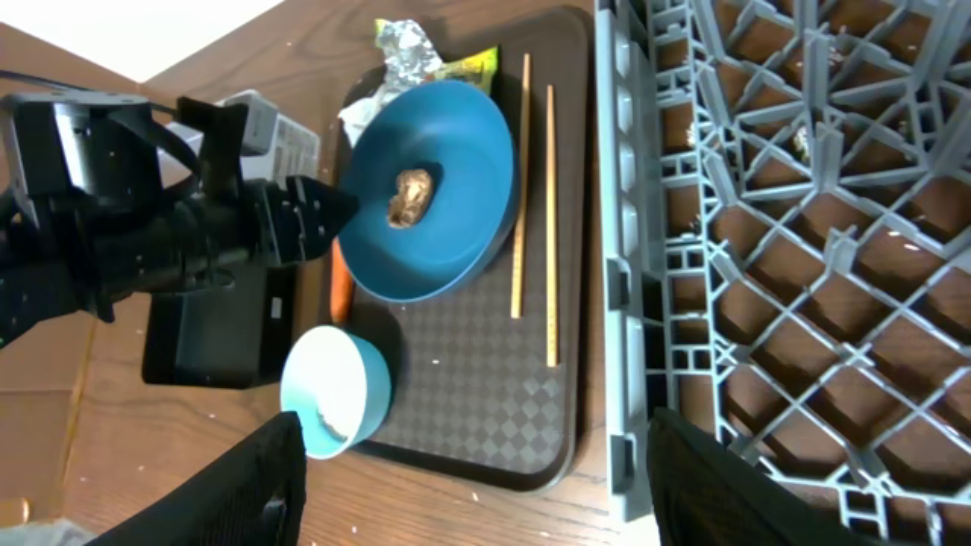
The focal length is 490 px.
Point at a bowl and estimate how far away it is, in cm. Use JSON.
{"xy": [436, 131], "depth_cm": 47.8}
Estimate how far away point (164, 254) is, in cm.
32.3
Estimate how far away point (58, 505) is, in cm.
85.0
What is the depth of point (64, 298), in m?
0.277
